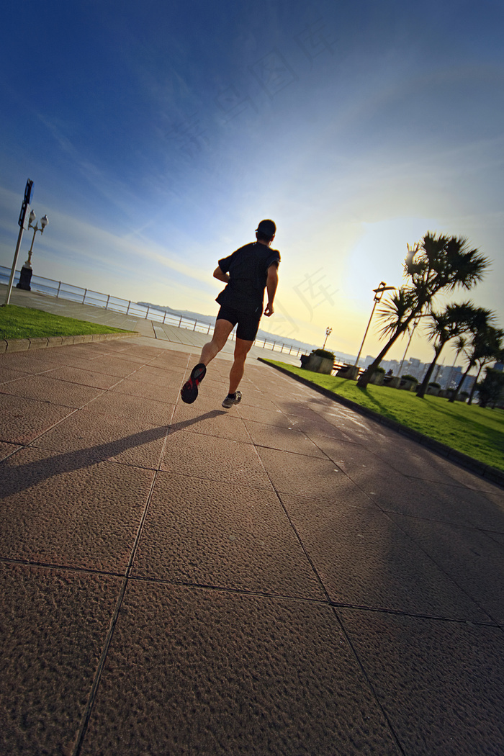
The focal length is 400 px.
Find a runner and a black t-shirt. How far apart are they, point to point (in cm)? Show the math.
Runner: pixel (240, 307), depth ≈ 344.1 cm
Black t-shirt: pixel (247, 276), depth ≈ 339.5 cm
Offset across the image ≈ 26.5 cm
Depth offset = 344.1 − 339.5 = 4.6 cm
Distance = √(offset across the image² + depth offset²) = √(26.5² + 4.6²) = 26.9 cm
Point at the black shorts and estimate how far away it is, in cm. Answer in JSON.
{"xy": [242, 321], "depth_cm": 348.3}
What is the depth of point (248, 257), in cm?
340.2
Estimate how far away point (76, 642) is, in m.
1.310
